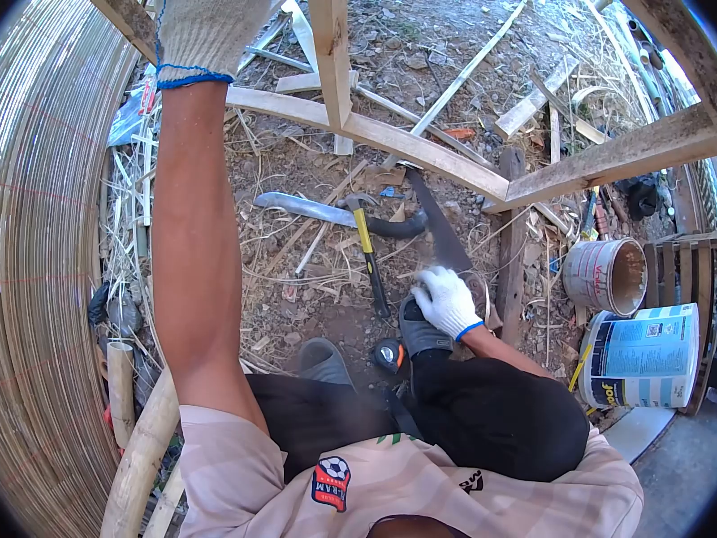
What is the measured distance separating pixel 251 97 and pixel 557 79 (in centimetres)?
91.6

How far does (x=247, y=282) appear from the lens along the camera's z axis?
1.935 ft

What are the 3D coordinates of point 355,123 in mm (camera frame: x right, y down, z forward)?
(-6, -287, 493)

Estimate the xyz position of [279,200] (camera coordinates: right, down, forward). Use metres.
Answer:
(-0.177, -0.152, 0.586)

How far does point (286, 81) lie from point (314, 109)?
19.6 centimetres

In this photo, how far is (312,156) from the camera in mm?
594

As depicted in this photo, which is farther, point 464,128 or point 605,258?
point 464,128

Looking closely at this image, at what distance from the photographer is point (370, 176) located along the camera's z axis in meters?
0.595

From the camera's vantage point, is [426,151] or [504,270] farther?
[504,270]

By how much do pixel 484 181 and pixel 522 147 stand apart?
9.68 inches

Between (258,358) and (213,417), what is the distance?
0.446 metres

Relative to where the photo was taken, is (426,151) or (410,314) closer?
(426,151)

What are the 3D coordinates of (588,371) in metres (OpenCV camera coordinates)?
(0.642, 0.290, 0.528)

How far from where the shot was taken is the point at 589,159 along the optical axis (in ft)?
0.838

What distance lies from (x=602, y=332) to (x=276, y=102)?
3.334 feet

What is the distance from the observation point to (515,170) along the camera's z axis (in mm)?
525

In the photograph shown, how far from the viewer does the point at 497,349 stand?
40.9 cm

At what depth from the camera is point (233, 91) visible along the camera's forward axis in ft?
1.566

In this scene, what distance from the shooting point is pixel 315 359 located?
1.866ft

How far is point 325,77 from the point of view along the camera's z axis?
319 mm

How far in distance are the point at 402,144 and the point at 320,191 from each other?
0.213 m
